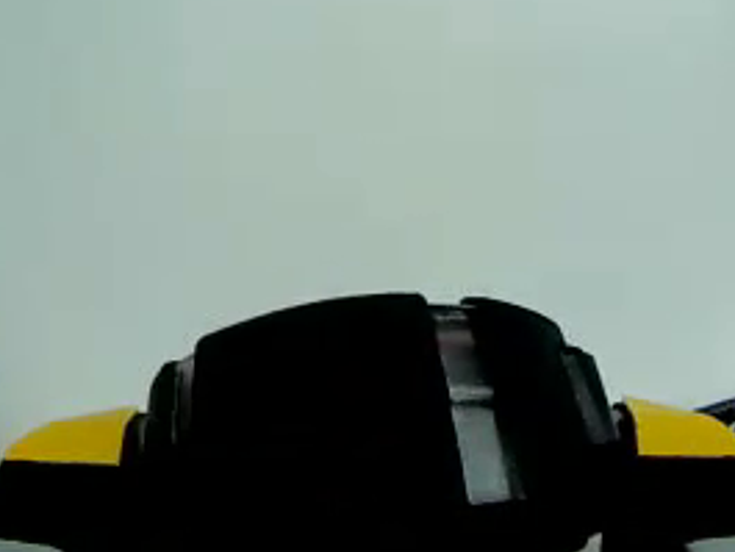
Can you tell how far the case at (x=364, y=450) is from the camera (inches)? 3.1
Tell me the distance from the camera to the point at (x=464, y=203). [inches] 8.5
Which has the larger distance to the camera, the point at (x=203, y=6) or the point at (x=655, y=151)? point at (x=203, y=6)
